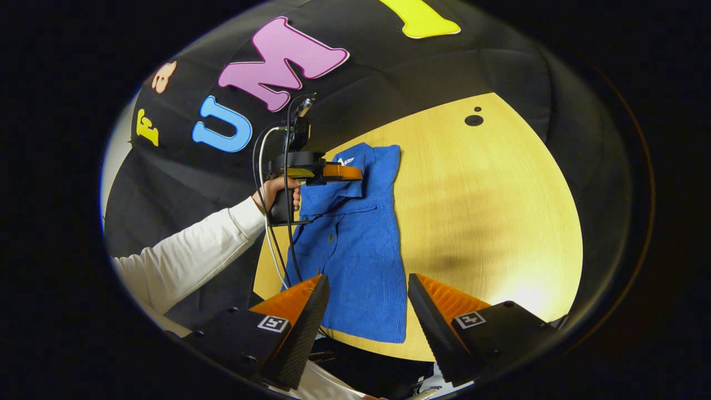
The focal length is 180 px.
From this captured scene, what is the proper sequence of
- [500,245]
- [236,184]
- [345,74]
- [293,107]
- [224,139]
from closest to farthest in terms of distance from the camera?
[500,245]
[345,74]
[293,107]
[224,139]
[236,184]

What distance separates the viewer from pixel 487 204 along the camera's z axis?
27.0 cm

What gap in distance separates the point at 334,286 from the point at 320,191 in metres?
0.362

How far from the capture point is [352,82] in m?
0.395

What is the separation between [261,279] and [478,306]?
0.894 m

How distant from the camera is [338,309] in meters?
0.365

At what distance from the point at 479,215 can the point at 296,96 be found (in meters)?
0.600

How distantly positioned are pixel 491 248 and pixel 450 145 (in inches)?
11.61

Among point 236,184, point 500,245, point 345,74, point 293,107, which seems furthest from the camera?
point 236,184

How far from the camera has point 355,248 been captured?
42.3 centimetres

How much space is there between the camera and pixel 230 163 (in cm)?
76.7

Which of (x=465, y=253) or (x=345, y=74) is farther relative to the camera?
(x=345, y=74)

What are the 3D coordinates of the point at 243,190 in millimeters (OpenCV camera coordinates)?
(-749, -105, 1003)

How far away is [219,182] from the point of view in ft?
2.841

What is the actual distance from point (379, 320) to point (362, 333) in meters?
0.058

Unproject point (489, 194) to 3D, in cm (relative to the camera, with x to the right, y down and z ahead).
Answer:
(25.7, -2.2, 27.5)

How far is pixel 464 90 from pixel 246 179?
1206 millimetres

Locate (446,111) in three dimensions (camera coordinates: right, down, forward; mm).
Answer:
(282, -330, 433)

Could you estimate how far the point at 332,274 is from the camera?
1.410 ft

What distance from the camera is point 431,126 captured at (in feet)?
1.471

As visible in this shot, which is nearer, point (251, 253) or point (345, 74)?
point (345, 74)

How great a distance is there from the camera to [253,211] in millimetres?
300

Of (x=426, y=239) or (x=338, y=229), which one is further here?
(x=338, y=229)
